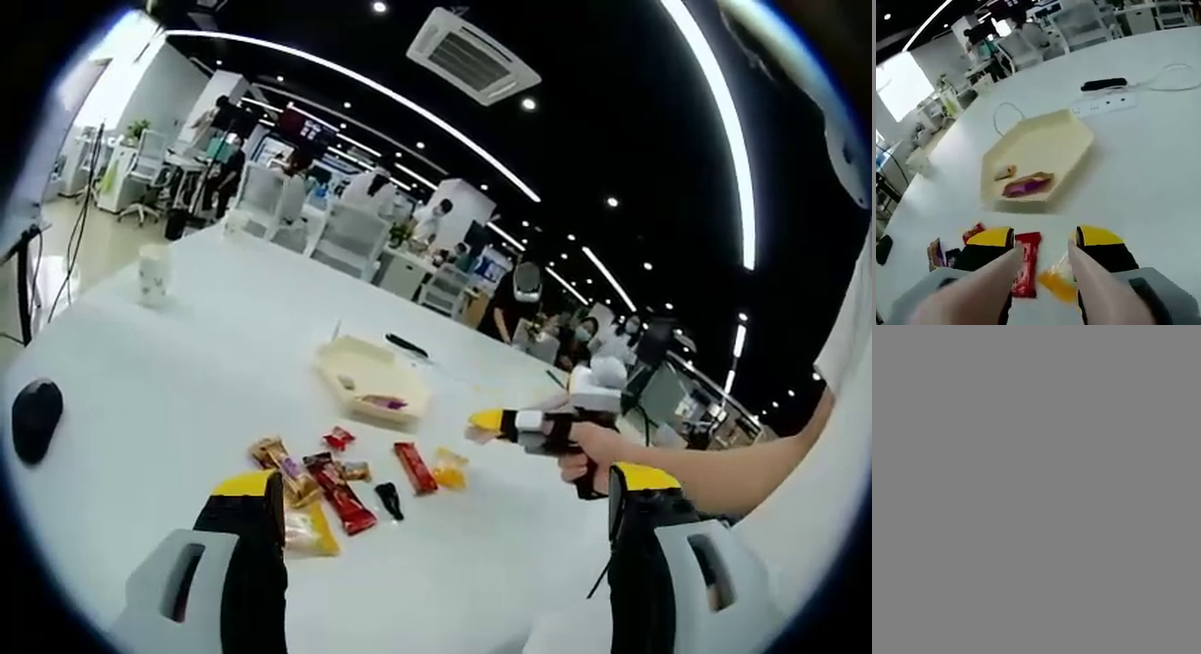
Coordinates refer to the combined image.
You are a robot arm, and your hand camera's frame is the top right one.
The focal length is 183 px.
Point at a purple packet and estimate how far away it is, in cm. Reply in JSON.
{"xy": [1025, 184], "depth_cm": 25.2}
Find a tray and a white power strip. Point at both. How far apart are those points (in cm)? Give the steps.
Tray: at (1055, 132), depth ≈ 34.6 cm
White power strip: at (1103, 106), depth ≈ 35.4 cm
Offset across the image ≈ 11.2 cm
Depth offset = 35.4 - 34.6 = 0.8 cm
Straight-line distance = √(offset across the image² + depth offset²) = √(11.2² + 0.8²) = 11.2 cm
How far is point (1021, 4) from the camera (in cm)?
200.7
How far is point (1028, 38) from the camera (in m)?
1.678
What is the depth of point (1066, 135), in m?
0.323
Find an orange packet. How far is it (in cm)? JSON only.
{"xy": [1057, 281], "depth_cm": 14.5}
